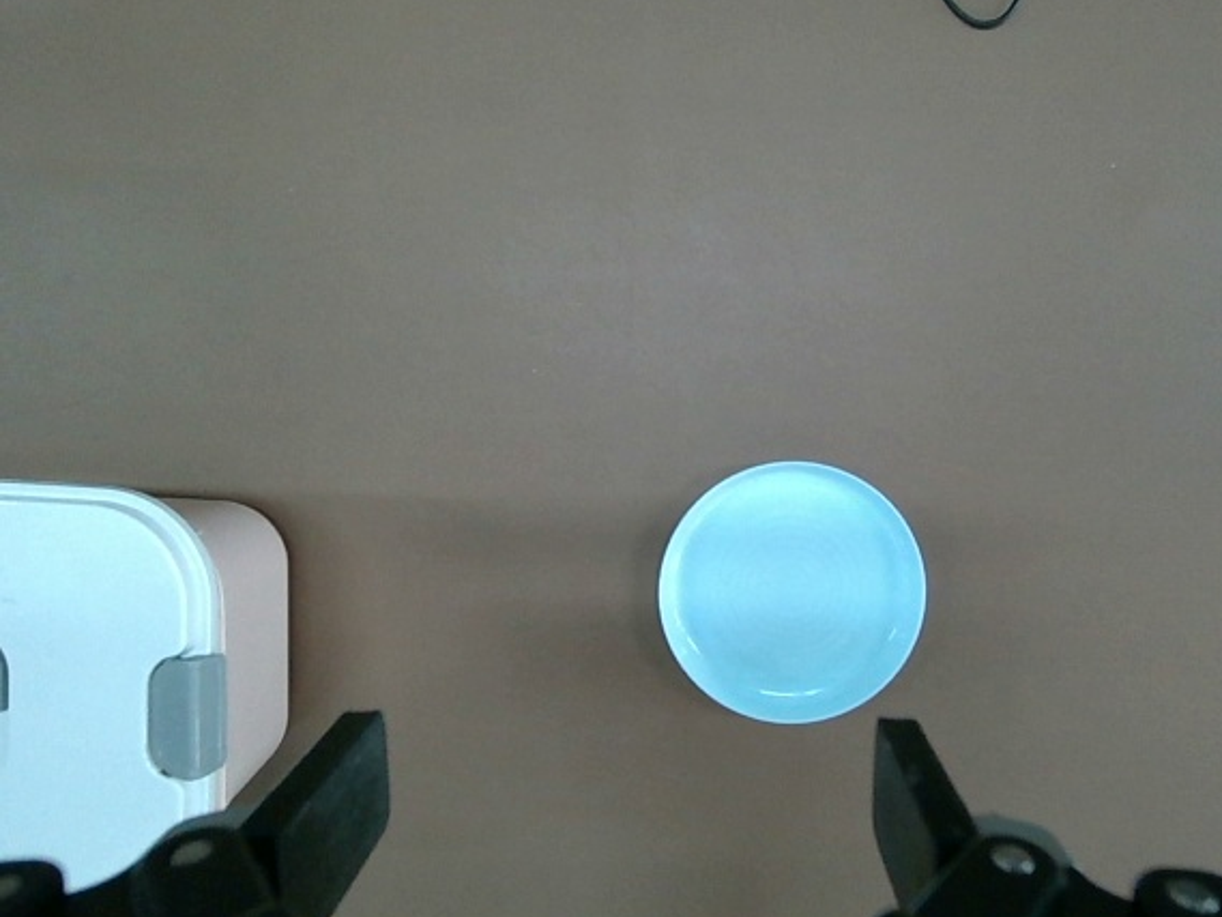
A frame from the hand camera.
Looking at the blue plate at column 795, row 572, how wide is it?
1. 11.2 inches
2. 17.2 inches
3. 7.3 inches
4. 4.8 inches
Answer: 3
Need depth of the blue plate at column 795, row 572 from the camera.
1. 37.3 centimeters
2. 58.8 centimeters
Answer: 2
